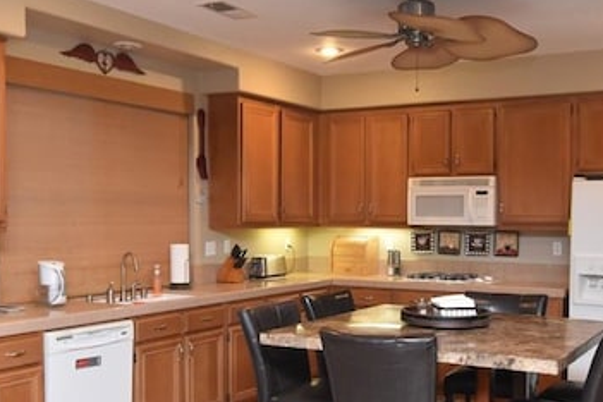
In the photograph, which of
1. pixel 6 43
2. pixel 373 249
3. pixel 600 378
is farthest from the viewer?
pixel 373 249

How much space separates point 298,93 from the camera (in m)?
6.23

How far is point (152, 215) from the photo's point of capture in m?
5.37

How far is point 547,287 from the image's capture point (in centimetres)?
548

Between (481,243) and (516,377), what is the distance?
235cm

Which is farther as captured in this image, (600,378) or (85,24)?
(85,24)

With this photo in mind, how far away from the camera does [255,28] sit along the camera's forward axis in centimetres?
498

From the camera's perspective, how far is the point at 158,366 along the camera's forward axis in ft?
14.7

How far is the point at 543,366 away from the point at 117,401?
2363 mm

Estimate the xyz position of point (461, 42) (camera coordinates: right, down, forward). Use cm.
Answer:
(75, -74, 363)

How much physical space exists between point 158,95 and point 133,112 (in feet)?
0.77

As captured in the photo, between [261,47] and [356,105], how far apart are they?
47.1 inches

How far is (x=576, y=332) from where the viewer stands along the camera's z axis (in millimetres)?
3442

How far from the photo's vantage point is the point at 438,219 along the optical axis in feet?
19.6

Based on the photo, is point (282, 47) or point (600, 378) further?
point (282, 47)

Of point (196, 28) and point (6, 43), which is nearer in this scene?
point (6, 43)

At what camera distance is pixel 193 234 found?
5683 mm

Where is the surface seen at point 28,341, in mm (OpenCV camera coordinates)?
(-1296, 668, 3719)

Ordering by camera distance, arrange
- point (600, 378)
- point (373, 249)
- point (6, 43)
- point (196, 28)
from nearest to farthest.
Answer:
point (600, 378)
point (6, 43)
point (196, 28)
point (373, 249)

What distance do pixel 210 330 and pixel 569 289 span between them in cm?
245

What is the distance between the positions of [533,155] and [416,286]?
50.9 inches

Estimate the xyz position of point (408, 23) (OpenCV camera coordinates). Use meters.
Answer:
(0.47, -0.78, 3.46)

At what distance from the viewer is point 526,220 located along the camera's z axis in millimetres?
5698
